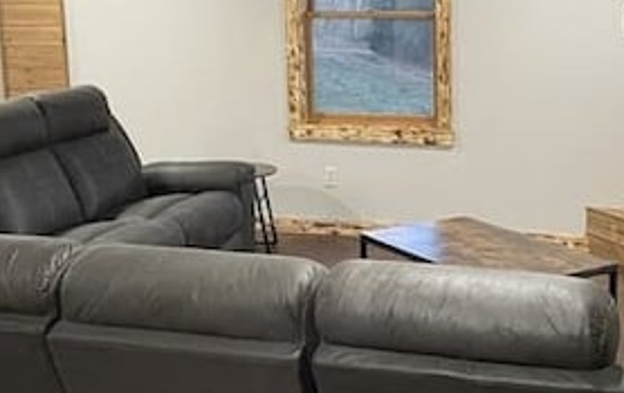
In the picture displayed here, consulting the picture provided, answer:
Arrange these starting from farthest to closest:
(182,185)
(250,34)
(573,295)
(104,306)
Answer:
(250,34)
(182,185)
(104,306)
(573,295)

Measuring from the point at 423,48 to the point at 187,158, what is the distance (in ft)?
5.78

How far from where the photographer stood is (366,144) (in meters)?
7.01

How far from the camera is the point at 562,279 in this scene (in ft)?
7.17

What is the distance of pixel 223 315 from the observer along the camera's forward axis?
2.37 meters

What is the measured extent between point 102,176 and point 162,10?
1908 millimetres

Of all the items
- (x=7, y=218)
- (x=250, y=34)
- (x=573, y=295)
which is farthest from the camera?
(x=250, y=34)

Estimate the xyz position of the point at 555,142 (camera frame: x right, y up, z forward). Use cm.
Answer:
(144, 32, 651)

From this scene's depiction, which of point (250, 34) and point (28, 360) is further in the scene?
point (250, 34)

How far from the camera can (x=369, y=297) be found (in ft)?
7.42

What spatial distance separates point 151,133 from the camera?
24.9ft

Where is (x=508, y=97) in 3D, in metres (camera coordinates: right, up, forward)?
(1.17, 0.59, 6.57)

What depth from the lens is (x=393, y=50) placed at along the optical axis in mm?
6946

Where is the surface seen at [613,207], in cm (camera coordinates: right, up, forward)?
(176, -7, 637)

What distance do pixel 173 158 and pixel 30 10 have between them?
4.51 ft

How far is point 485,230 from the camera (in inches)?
200

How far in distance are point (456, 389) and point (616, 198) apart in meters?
4.51

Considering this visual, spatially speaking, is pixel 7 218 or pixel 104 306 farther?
pixel 7 218

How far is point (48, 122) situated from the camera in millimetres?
5643

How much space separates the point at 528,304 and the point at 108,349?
3.01 feet

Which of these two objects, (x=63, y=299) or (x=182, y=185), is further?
(x=182, y=185)

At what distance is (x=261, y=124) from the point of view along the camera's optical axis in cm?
726

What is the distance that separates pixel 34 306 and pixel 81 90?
11.8 ft
